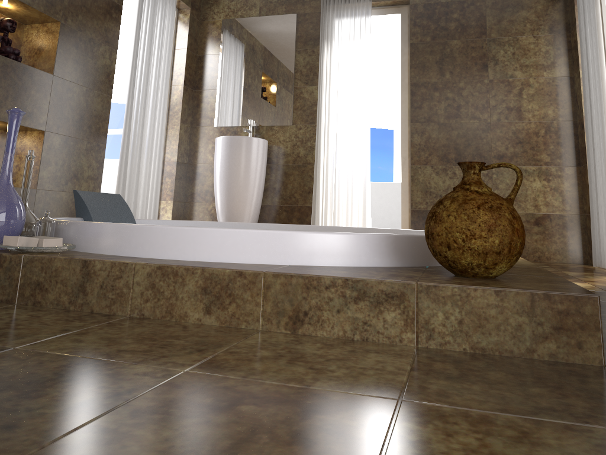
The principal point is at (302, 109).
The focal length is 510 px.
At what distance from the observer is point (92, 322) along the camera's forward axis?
1126 millimetres

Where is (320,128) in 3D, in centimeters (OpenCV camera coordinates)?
(15, 17, 449)

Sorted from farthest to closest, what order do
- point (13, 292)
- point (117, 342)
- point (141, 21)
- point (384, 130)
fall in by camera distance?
1. point (384, 130)
2. point (141, 21)
3. point (13, 292)
4. point (117, 342)

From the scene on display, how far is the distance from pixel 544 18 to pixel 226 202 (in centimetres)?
301

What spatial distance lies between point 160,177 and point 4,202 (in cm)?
286

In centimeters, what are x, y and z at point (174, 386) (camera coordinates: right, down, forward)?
(-18, 39, 73)

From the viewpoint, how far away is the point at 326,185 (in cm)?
435

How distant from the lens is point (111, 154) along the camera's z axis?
15.5 ft

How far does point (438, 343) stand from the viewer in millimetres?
1013

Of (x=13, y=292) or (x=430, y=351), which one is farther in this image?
(x=13, y=292)

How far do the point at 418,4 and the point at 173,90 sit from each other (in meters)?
2.38

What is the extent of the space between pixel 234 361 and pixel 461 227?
57 centimetres

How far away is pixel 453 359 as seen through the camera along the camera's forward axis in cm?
93

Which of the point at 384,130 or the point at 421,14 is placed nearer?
the point at 421,14

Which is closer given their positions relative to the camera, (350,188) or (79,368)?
(79,368)

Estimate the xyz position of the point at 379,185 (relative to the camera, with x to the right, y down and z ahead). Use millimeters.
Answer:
(1025, 1007, 6839)

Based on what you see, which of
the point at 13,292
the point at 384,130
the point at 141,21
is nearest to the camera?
the point at 13,292

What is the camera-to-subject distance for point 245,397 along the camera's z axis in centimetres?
70

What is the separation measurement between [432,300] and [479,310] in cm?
9

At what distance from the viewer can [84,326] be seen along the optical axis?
109cm

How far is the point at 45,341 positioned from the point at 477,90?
3.84m

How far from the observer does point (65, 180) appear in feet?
10.9

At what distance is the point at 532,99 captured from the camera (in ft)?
13.4
